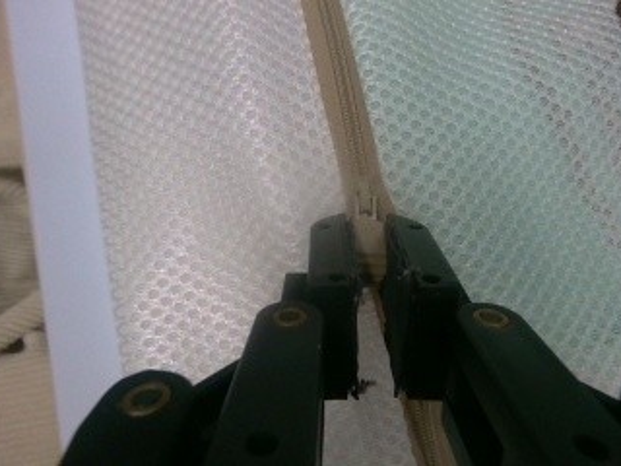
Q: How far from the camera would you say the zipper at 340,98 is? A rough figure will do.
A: I'd estimate 5 inches.
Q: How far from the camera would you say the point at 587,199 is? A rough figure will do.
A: I'd estimate 5 inches.
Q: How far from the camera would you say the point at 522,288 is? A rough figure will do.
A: I'd estimate 5 inches.
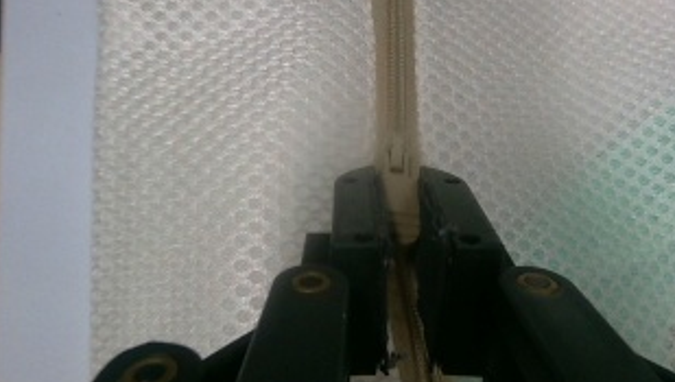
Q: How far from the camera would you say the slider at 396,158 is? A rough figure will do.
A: I'd estimate 4 inches.
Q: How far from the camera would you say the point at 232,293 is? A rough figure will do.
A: I'd estimate 5 inches.
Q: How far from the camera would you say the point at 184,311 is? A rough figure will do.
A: I'd estimate 5 inches.
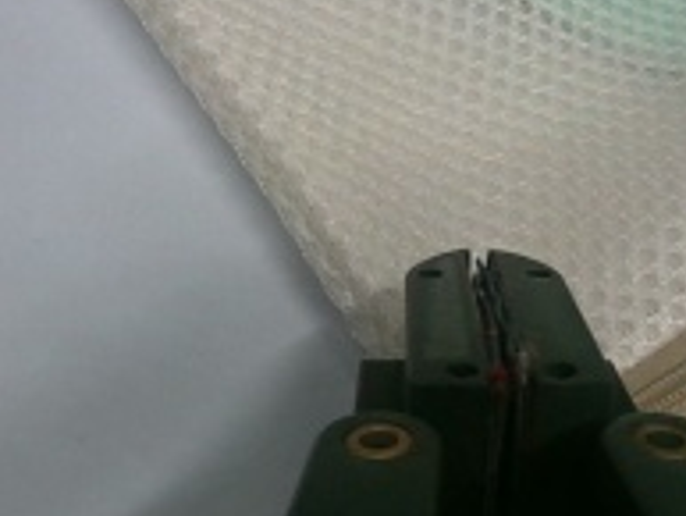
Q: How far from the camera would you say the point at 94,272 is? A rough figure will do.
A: I'd estimate 5 inches.
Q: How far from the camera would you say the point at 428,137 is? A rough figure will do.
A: I'd estimate 5 inches.
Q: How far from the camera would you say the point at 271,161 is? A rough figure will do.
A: I'd estimate 5 inches.
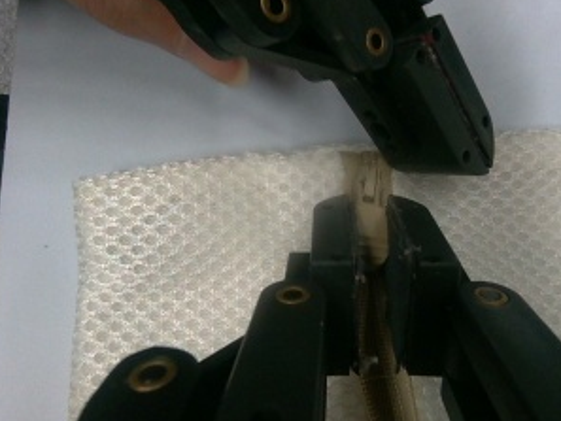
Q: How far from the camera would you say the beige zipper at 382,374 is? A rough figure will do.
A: I'd estimate 3 inches.
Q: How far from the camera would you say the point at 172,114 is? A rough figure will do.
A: I'd estimate 5 inches.
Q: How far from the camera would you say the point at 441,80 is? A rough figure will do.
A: I'd estimate 3 inches.
